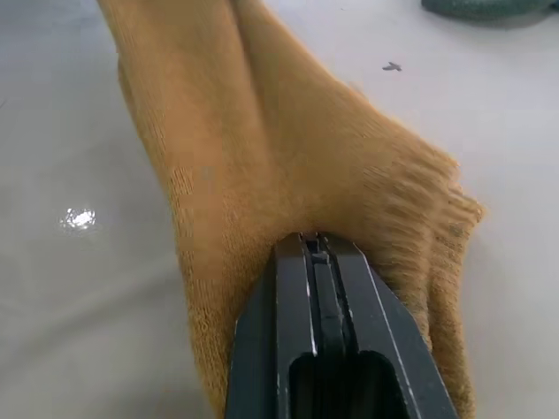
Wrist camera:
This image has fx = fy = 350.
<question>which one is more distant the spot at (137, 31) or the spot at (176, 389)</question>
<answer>The spot at (137, 31).</answer>
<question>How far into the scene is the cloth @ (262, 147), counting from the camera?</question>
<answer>10.9 centimetres.</answer>
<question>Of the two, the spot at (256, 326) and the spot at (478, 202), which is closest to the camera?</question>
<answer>The spot at (256, 326).</answer>
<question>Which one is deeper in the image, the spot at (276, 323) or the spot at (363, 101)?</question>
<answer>The spot at (363, 101).</answer>
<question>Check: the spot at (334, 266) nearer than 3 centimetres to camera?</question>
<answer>No.</answer>
